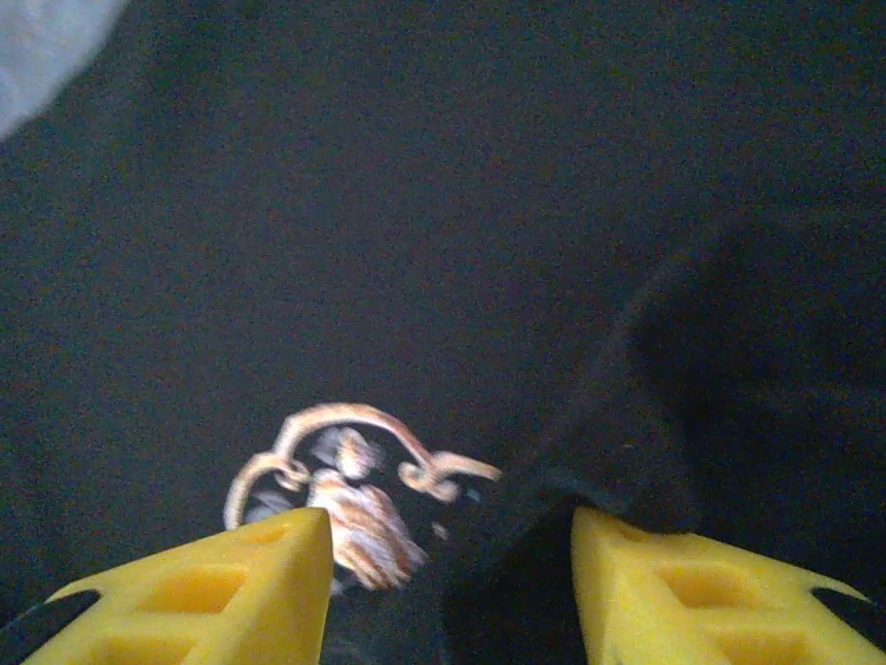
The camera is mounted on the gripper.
How far apart sideways are the gripper tips and the black t-shirt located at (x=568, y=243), and in what direction? Answer: From here, 1.0 inches to the right.
Along the approach vector, what's the offset from the TCP to the black t-shirt? Answer: I'd say 1.6 inches.
How much do I need to move up or down, in my own frame, to center the gripper on the black t-shirt? Answer: Jog 1.5 inches up.
